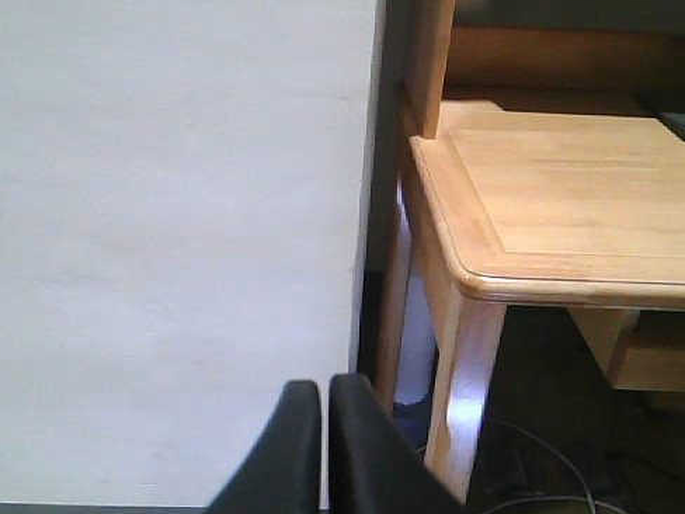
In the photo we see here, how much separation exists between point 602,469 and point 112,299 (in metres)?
0.856

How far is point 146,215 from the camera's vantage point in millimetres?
823

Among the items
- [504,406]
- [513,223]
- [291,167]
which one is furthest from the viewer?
[504,406]

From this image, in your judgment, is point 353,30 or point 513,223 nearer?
point 513,223

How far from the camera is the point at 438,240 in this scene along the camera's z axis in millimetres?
629

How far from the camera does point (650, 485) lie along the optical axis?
1207mm

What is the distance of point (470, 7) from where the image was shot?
974mm

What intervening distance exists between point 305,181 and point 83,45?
0.277 meters

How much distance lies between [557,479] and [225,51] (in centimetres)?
102.3

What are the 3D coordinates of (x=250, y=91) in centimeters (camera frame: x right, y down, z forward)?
(-9.9, -17.9, 75.0)

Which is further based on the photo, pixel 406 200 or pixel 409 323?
pixel 409 323

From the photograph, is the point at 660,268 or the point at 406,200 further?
the point at 406,200

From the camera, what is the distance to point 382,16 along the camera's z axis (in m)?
0.722

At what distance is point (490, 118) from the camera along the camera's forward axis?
86.1 centimetres

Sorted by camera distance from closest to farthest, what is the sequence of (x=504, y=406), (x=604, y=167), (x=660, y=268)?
(x=660, y=268) < (x=604, y=167) < (x=504, y=406)

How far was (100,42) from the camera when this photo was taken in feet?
2.358

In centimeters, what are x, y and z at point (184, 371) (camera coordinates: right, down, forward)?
(-21.4, 15.6, 94.4)

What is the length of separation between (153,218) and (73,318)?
7.41 inches

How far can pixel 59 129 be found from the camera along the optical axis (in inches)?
30.16

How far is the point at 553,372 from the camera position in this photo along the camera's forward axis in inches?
62.83

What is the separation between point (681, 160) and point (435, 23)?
30.5cm

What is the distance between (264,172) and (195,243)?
129mm

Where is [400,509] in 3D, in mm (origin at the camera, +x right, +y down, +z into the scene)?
(6, 28, 78)
